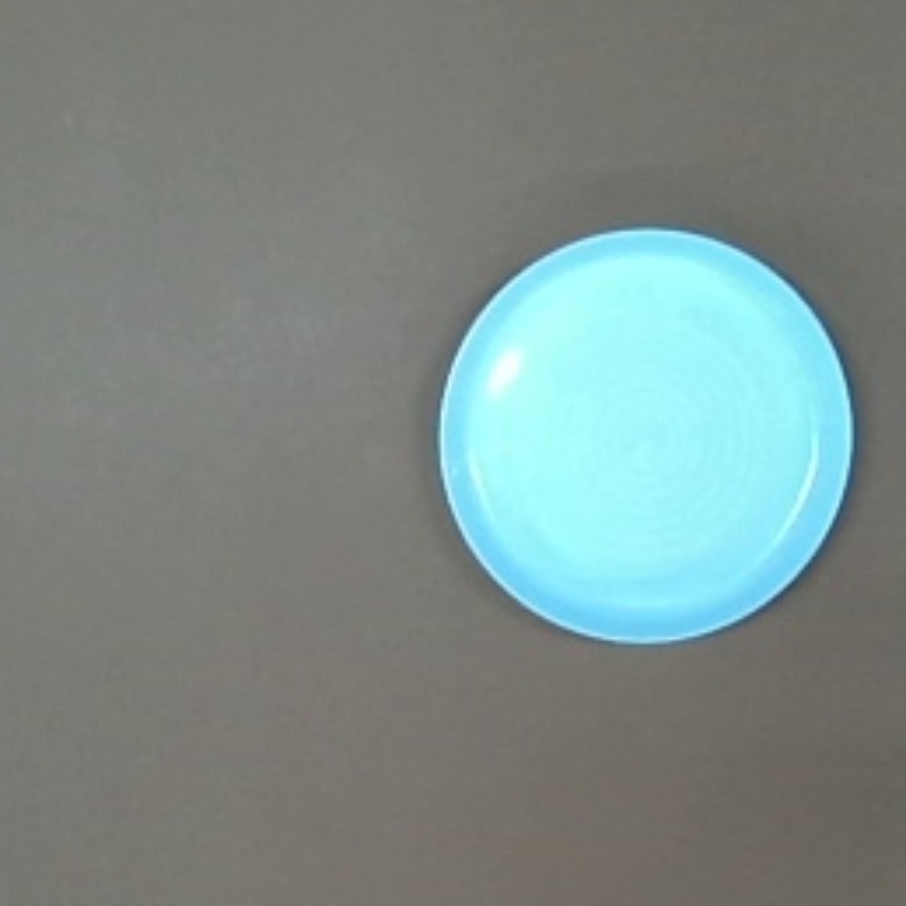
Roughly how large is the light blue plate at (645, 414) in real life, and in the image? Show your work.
True span ≈ 18.6 cm
Edge pixels: (647, 232), (647, 641)
Span in the image = 641 - 232 = 409 px
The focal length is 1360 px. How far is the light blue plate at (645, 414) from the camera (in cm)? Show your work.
Distance = focal length · true span / span in the image = 1360 · 18.6 / 409 = 61.8 cm
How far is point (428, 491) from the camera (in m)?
0.645
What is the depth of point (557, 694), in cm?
65.3
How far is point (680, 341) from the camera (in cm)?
62.1
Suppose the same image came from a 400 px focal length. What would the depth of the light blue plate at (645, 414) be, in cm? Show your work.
Distance = focal length · true span / span in the image = 400 · 18.6 / 409 = 18.2 cm
